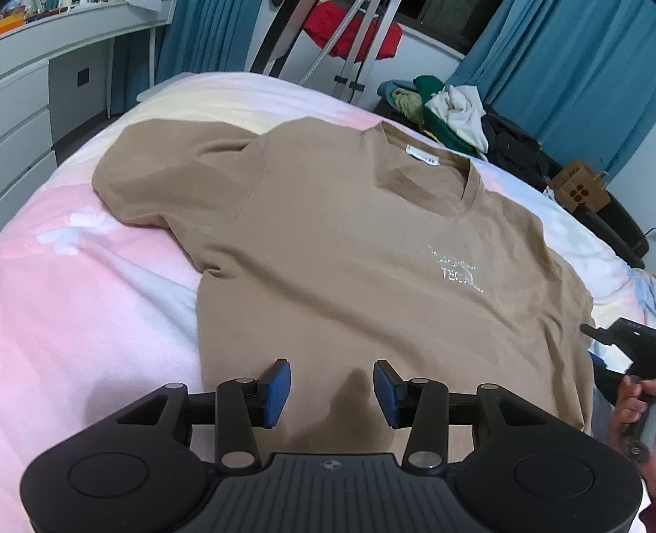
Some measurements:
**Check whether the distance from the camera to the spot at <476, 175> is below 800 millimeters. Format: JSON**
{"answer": true}

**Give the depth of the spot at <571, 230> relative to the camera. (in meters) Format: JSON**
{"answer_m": 0.615}

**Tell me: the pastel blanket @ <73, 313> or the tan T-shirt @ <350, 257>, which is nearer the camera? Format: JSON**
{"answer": "pastel blanket"}

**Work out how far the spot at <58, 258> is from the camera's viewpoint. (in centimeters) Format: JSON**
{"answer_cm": 17.3}

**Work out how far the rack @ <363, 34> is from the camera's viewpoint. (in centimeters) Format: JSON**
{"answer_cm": 107.6}

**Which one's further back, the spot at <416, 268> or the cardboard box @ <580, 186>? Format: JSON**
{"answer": "cardboard box @ <580, 186>"}

